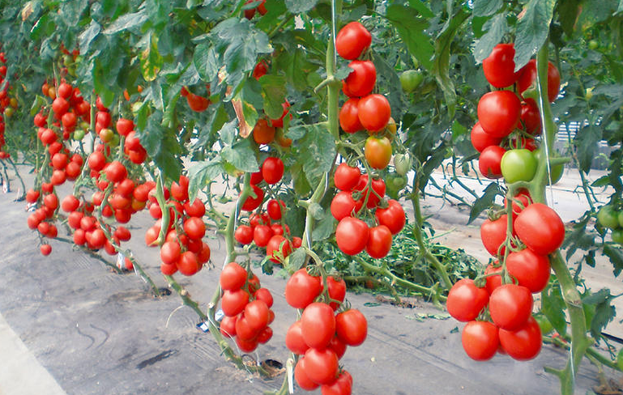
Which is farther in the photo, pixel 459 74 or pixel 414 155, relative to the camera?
pixel 459 74

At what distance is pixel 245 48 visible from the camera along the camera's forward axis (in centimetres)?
64

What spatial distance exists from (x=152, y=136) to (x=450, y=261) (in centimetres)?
263

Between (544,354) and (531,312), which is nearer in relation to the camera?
(531,312)

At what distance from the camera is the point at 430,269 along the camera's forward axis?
3.07 m

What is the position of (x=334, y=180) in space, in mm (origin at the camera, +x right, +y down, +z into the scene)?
(41, -31, 788)

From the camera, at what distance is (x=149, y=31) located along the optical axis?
767mm

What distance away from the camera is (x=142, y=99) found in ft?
4.24

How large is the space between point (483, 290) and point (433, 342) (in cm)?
160

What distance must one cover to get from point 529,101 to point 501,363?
1.53 m

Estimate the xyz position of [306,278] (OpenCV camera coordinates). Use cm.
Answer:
(-1, 12, 64)

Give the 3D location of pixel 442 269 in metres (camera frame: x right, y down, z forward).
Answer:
(0.46, 0.25, 1.53)

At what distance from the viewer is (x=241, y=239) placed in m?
1.15

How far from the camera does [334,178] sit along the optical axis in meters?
0.75

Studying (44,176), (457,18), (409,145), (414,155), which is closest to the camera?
(457,18)

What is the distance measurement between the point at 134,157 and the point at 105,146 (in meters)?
0.48

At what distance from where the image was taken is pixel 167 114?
3.15ft

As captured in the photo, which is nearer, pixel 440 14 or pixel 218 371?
pixel 440 14

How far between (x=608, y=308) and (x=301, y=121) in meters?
1.06

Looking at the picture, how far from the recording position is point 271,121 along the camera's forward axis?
86 cm

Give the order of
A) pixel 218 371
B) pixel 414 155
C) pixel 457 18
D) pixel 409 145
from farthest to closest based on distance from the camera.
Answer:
1. pixel 218 371
2. pixel 409 145
3. pixel 414 155
4. pixel 457 18

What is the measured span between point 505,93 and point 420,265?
2.63 metres

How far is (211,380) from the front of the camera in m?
1.66
